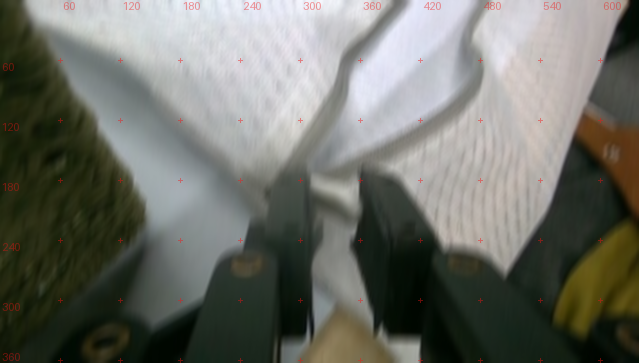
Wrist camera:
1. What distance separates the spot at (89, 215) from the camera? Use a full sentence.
Judging by eye, the spot at (89, 215) is 8.5 cm from the camera.
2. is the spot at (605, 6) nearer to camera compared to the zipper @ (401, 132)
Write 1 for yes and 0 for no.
0
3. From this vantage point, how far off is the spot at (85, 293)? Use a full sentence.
The spot at (85, 293) is at a depth of 10.5 cm.
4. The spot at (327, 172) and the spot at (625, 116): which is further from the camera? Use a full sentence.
When the spot at (327, 172) and the spot at (625, 116) are compared by camera distance, the farther is the spot at (625, 116).
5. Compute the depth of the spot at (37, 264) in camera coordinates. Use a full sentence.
The camera is separated from the spot at (37, 264) by 8.2 cm.
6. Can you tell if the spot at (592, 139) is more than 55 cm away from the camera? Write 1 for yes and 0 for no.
0
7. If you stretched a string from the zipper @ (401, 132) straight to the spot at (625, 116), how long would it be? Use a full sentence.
Measured in 3D, the distance from the zipper @ (401, 132) to the spot at (625, 116) is 135.7 cm.
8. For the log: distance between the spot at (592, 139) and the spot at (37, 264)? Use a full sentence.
The direct distance between the spot at (592, 139) and the spot at (37, 264) works out to 34.1 cm.
